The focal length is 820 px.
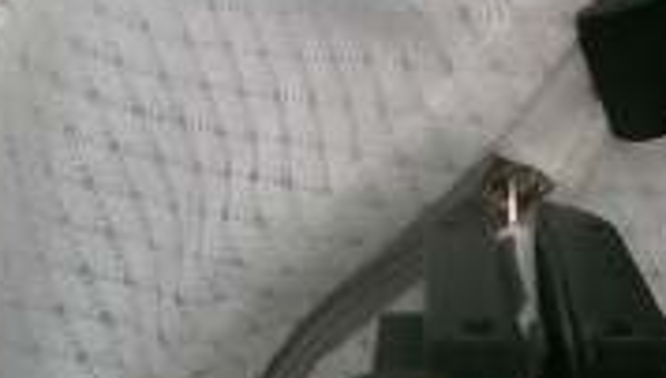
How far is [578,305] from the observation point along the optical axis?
7.6cm

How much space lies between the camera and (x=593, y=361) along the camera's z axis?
6.9 cm

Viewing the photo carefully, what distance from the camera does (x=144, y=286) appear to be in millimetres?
117

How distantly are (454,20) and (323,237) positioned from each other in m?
0.032

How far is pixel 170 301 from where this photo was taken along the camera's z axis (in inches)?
4.50

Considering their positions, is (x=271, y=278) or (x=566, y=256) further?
(x=271, y=278)

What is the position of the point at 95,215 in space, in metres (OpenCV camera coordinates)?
(-0.033, 0.004, 0.122)

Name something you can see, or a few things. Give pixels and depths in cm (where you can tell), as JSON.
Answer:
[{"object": "white mesh bag", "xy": [72, 203]}, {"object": "zipper track", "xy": [289, 372], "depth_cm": 11.4}]

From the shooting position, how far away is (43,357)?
11.6cm

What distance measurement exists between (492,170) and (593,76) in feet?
0.061

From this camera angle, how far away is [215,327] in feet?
0.369

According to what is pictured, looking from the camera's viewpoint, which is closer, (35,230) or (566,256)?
(566,256)

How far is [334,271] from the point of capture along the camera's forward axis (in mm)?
109

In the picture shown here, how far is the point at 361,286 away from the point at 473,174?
2.2cm

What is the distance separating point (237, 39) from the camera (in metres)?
0.118

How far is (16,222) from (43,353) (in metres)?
0.019

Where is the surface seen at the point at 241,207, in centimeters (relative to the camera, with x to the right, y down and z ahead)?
(-1.2, 0.3, 11.0)
